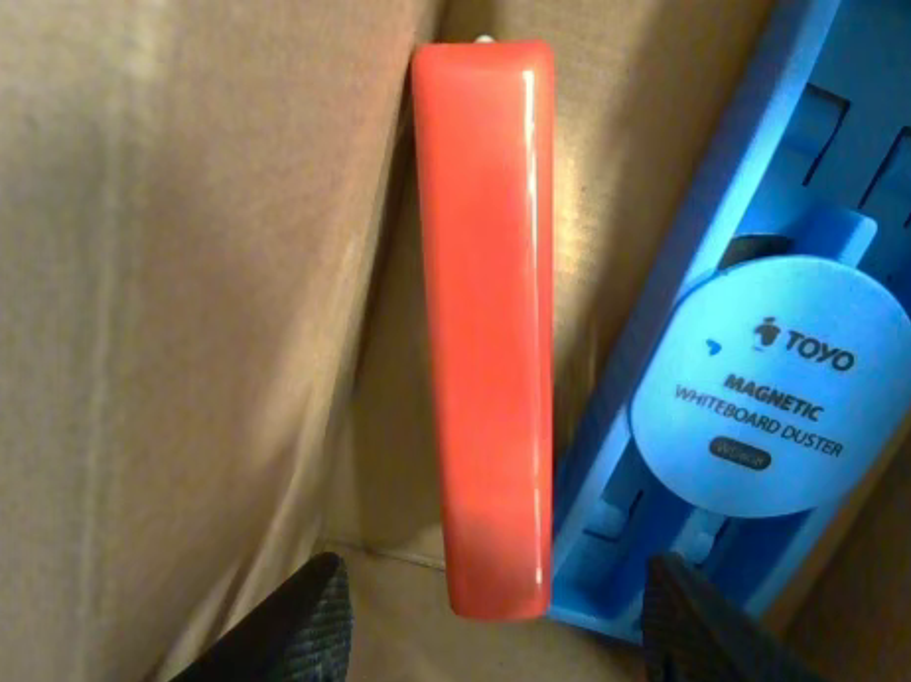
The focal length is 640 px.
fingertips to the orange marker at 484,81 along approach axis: 3.1 cm.
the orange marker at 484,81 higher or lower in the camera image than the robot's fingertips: Higher.
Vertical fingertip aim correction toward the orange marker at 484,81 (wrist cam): Up.
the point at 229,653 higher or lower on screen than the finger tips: Lower.
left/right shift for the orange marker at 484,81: Left 0.2 cm.
